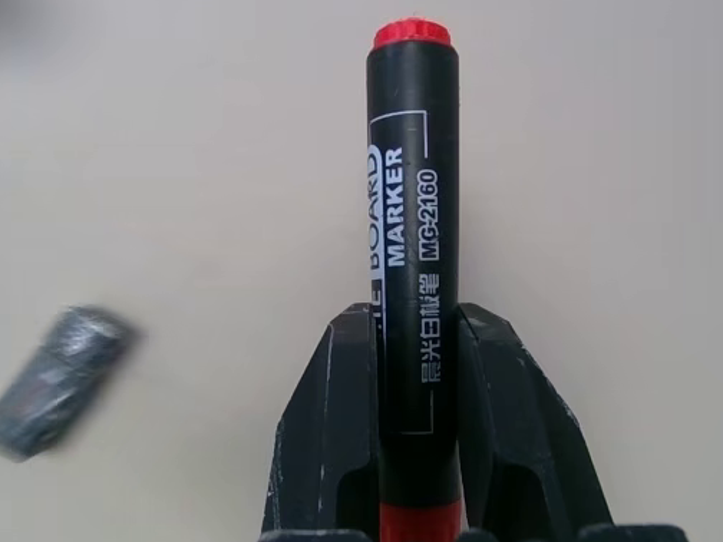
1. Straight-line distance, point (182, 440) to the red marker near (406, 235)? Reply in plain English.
Roughly 10.8 centimeters in a straight line.
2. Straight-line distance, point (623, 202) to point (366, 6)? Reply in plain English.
Roughly 12.9 centimeters in a straight line.
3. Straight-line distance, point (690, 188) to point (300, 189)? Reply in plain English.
Roughly 16.9 centimeters in a straight line.
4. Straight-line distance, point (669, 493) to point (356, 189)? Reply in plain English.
Roughly 16.8 centimeters in a straight line.
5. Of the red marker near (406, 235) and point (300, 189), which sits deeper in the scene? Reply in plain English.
point (300, 189)
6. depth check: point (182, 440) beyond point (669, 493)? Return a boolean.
False
